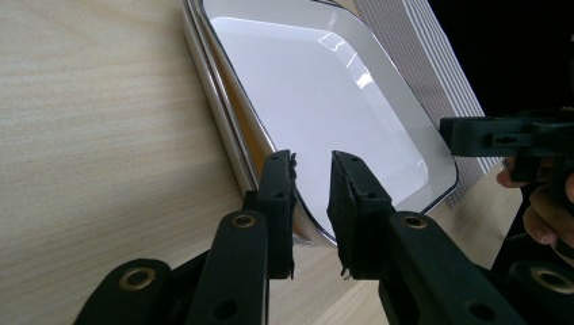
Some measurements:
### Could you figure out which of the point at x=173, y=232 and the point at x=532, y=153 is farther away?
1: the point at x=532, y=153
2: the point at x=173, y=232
1: the point at x=532, y=153

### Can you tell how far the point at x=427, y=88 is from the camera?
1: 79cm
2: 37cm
2: 37cm

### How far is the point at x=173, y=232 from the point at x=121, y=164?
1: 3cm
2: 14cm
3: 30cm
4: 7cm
1: 3cm

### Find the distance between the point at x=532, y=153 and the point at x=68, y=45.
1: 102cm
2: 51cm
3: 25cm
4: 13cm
3: 25cm

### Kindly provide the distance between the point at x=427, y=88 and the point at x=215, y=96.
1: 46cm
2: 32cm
2: 32cm

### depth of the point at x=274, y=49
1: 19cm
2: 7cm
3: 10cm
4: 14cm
1: 19cm

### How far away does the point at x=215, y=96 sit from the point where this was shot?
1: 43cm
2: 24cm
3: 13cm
3: 13cm

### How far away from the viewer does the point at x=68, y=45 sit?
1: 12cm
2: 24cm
1: 12cm

